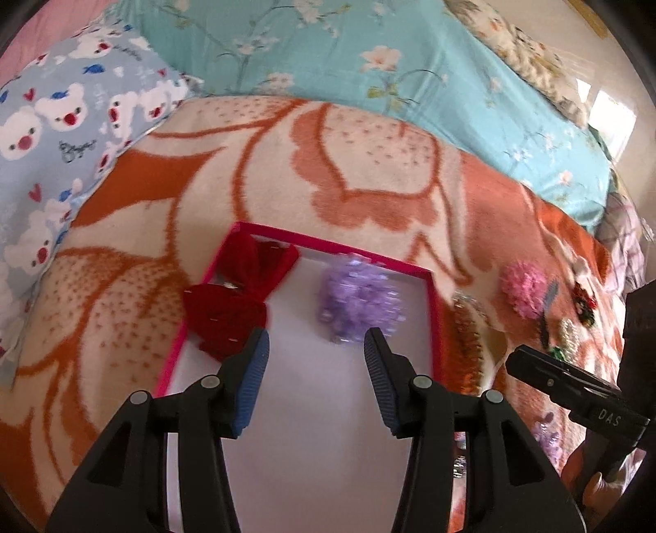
the surface at (219, 236) to the surface at (268, 303) dist (mm): 96
the surface at (219, 236) z distance from camera (mm): 255
3D distance between the surface at (374, 435) and the surface at (117, 308) (mm): 253
the surface at (374, 435) z-depth (mm): 167
